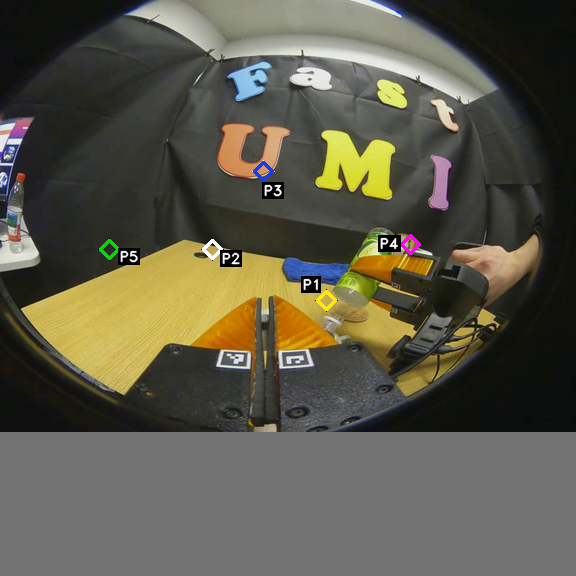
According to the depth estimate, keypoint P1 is 430 mm from the camera.
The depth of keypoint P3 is 772 mm.
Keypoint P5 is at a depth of 492 mm.
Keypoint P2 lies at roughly 680 mm from the camera.
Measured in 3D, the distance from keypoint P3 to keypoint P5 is 743 mm.
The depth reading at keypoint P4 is 578 mm.
